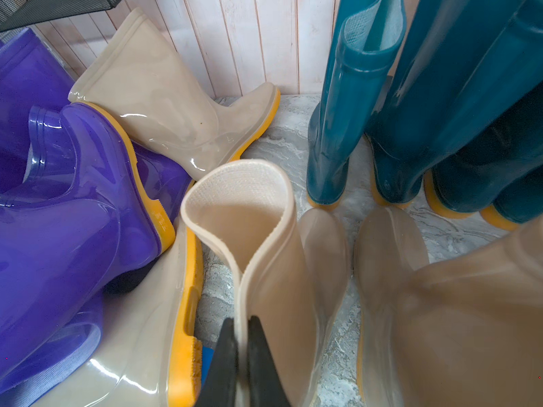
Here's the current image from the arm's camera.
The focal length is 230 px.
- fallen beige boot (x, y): (142,345)
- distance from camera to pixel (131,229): 264 millimetres
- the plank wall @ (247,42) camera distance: 492 millimetres
